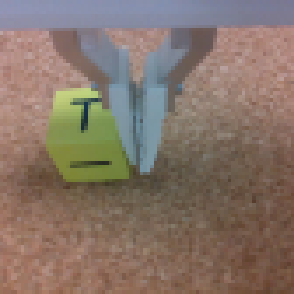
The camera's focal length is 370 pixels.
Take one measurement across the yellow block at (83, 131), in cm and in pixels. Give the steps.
Real size ~ 4.8 cm
Opposite edges: (76, 89), (91, 178)
Size in pixels = sqrt((91 - 76)**2 + (178 - 89)**2) = 90 px
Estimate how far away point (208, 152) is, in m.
0.203
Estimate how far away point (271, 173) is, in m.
0.194
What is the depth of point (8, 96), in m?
0.232
